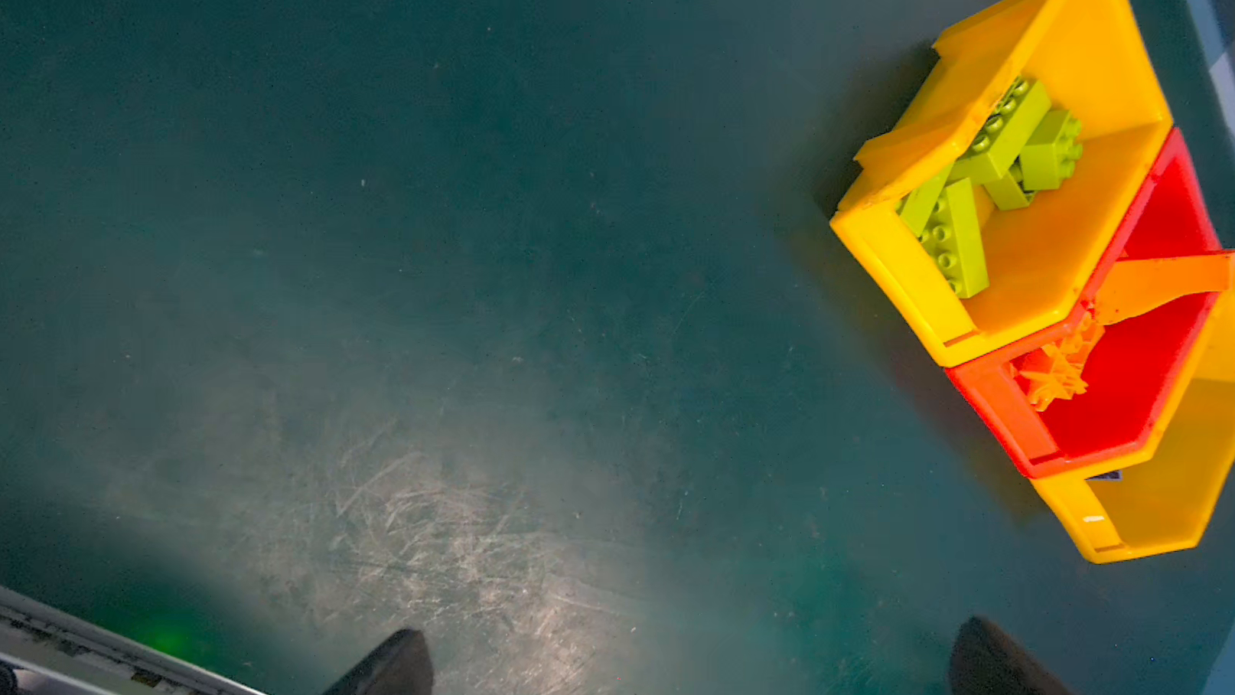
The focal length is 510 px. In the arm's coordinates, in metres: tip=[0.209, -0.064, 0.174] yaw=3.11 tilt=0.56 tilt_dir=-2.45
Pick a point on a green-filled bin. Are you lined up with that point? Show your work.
Green-filled bin: pixel (882, 247)
Where the gripper would land: (531, 419)
Error right in the image ≈ 0.174 m
Error up in the image ≈ 0.077 m
Image right, in the arm's axes = (cos(yaw), sin(yaw)) = (cos(3.11), sin(3.11)) = (-1.000, 0.032)
Image up, in the arm's axes = (-sin(yaw), cos(yaw)) = (-0.032, -1.000)
Move = error right × image right + error up × image up = 0.174 × (-1.000, 0.032) + 0.077 × (-0.032, -1.000) = (-0.176, -0.071) m
New position = tip + move = (0.209, -0.064) + (-0.176, -0.071) = (0.033, -0.135) m
Distance to move = √((-0.176)² + (-0.071)²) = 0.190 m
Lined up (within 0.02 m)? 0.190 ≥ 0.02, so no
